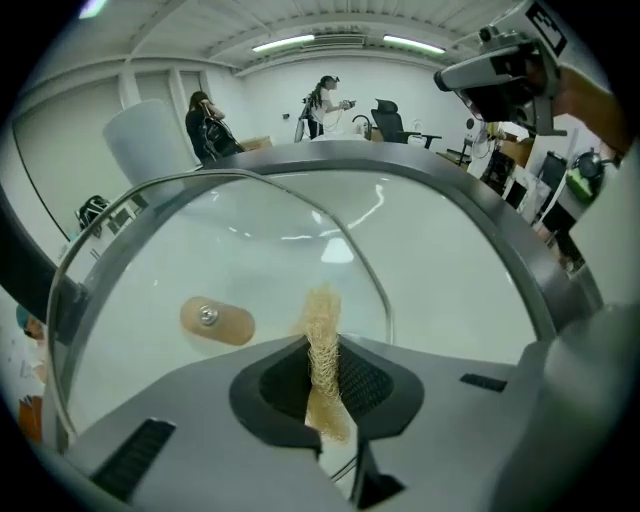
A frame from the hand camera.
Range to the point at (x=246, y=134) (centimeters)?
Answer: 318.1cm
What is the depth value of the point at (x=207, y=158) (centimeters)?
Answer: 141.0cm
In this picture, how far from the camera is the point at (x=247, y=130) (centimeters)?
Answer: 315.6cm
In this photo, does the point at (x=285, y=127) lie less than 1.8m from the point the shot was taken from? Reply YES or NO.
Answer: NO
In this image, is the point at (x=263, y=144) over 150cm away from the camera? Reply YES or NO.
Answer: YES
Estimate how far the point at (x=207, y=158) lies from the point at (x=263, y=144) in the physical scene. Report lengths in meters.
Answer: 1.062m
